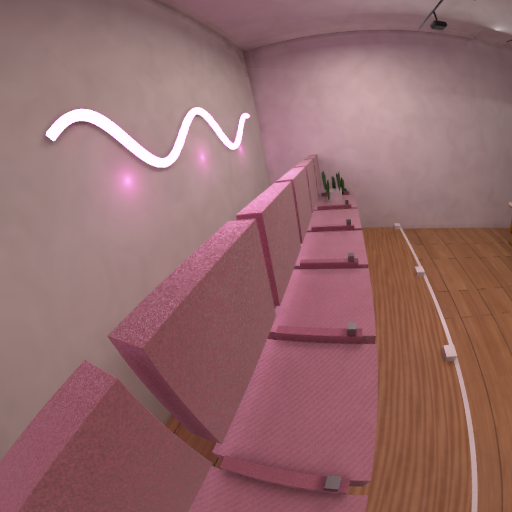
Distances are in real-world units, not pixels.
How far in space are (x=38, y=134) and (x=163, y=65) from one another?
4.322 ft

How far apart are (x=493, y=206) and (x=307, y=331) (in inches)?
177.19

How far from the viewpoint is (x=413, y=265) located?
2477mm

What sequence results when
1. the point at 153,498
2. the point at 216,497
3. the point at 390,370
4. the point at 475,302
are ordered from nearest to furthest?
the point at 153,498 < the point at 216,497 < the point at 390,370 < the point at 475,302

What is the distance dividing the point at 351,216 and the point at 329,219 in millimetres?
289

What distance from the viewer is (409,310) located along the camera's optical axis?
74.46 inches

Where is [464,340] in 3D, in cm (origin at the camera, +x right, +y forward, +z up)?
(187.5, 147.4, -76.0)

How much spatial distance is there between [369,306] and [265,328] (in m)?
0.746

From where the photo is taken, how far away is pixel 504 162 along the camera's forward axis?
230.0cm

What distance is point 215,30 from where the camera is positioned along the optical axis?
2.094 meters

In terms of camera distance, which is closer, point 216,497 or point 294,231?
point 216,497

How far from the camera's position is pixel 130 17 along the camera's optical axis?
1011 millimetres

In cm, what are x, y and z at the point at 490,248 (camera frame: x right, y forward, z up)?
(364.3, 243.6, 11.6)

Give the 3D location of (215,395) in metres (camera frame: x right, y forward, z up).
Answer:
(-0.123, 0.635, -0.424)

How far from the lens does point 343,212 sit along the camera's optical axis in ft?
9.761

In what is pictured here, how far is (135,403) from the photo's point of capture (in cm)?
36.4

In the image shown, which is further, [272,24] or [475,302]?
[272,24]

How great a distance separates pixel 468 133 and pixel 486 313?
2.938 metres

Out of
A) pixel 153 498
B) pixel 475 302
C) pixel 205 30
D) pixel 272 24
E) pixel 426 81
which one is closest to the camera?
pixel 153 498

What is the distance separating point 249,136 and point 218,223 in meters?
1.668

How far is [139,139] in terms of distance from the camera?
1391 millimetres

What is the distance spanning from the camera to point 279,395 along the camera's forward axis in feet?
3.222

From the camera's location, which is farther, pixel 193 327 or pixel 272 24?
pixel 272 24
